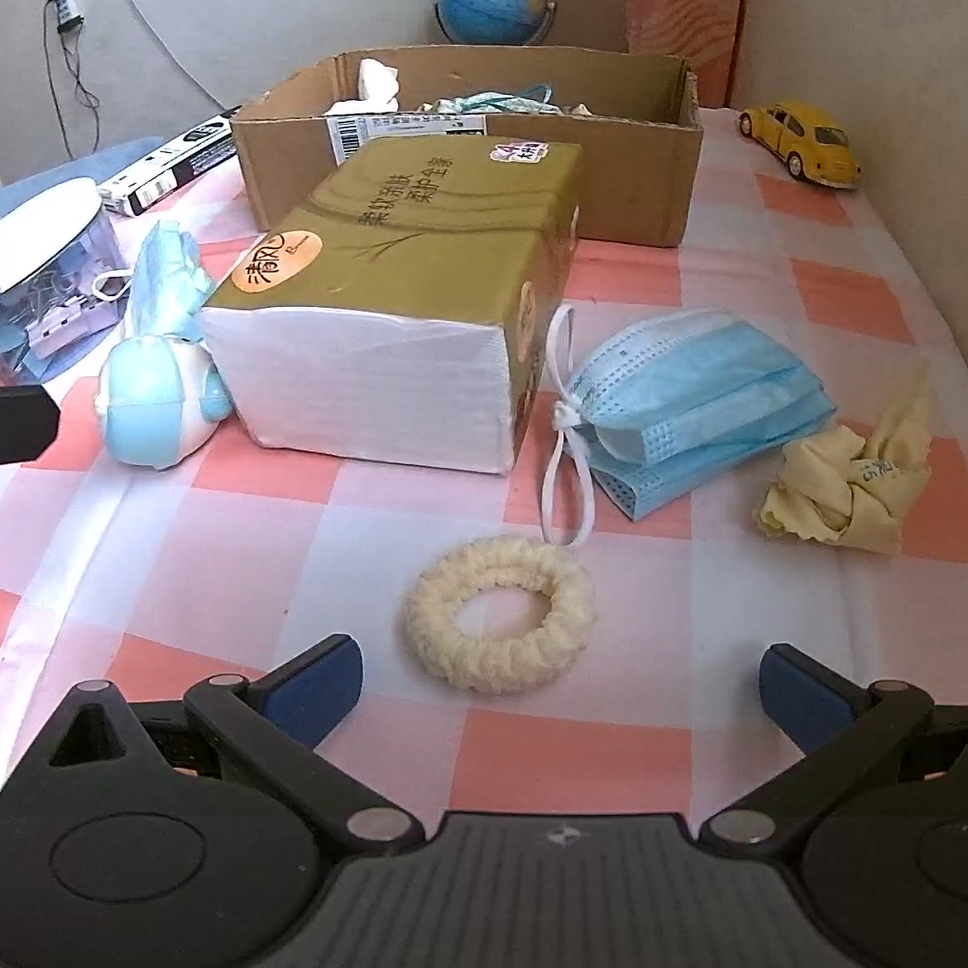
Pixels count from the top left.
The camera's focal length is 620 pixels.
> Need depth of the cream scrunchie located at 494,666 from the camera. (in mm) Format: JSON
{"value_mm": 144}
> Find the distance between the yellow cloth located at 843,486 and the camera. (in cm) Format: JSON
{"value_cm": 15.8}
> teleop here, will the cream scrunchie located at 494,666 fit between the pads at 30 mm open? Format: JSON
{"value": false}
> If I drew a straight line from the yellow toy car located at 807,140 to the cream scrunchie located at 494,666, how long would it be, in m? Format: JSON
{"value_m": 0.372}
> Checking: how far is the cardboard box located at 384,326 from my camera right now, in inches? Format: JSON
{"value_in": 5.8}
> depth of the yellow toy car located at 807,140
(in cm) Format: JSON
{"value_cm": 32.6}
